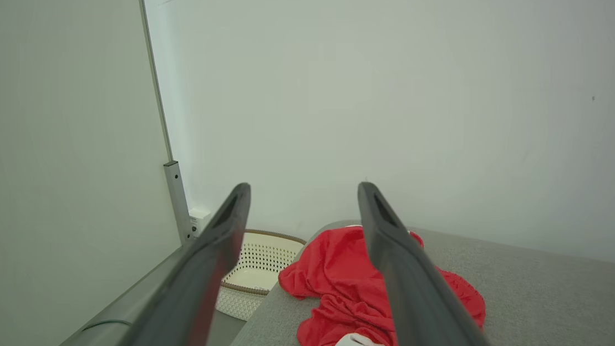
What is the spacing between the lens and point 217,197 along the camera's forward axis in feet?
2.75

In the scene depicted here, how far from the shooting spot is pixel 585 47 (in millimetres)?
430

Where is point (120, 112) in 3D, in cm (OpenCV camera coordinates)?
(-45.7, -14.6, 63.0)

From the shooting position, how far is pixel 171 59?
754mm

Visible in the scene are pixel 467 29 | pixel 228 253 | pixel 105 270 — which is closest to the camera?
pixel 228 253

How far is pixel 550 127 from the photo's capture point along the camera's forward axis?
0.48m

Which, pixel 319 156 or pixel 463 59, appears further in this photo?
pixel 319 156

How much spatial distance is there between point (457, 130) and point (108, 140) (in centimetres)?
77.1

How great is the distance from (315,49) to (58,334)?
856 millimetres

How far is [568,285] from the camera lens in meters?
0.33

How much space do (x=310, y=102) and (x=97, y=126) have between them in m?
0.49

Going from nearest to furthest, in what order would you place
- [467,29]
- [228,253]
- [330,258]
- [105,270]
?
[228,253] < [330,258] < [467,29] < [105,270]

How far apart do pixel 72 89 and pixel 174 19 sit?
33.4cm

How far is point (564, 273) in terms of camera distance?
354 mm

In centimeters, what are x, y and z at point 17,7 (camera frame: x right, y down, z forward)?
(-50.7, -28.9, 41.3)

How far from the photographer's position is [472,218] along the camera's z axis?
0.58 m

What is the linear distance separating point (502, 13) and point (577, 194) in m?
0.36

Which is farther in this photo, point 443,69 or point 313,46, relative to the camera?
point 313,46

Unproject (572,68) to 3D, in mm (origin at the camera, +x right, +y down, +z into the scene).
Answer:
(451, -178, 445)

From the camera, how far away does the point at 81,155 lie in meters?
0.56

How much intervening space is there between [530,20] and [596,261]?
0.40 metres

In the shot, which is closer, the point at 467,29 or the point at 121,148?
the point at 467,29

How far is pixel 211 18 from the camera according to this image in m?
0.67
